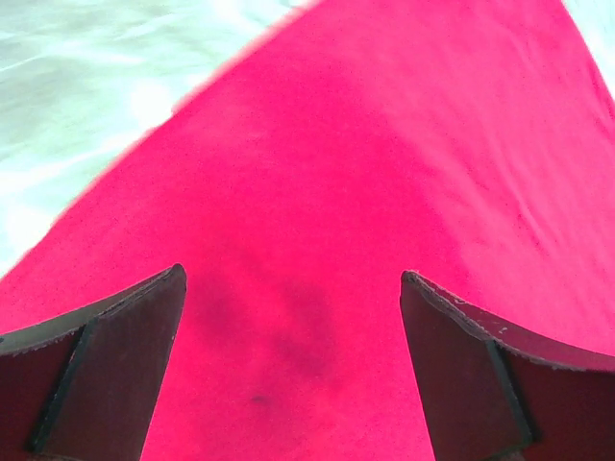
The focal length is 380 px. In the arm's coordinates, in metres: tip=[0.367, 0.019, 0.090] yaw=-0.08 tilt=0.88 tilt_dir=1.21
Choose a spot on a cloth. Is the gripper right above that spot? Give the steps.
Cloth: pixel (391, 136)
Spot straight below the gripper: (255, 255)
Error right in the image: about 0.086 m
Error up in the image: about 0.075 m
Image right, in the arm's axes = (cos(yaw), sin(yaw)) = (cos(-0.08), sin(-0.08)) = (0.997, -0.080)
Image up, in the arm's axes = (-sin(yaw), cos(yaw)) = (0.080, 0.997)
Move = error right * image right + error up * image up = 0.086 * (0.997, -0.080) + 0.075 * (0.080, 0.997) = (0.092, 0.068) m
Target = tip + move = (0.367, 0.019) + (0.092, 0.068) = (0.459, 0.087) m
Length of the move = sqrt(0.092^2 + 0.068^2) = 0.114 m
Lined up (within 0.02 m)? 0.114 >= 0.02, so no
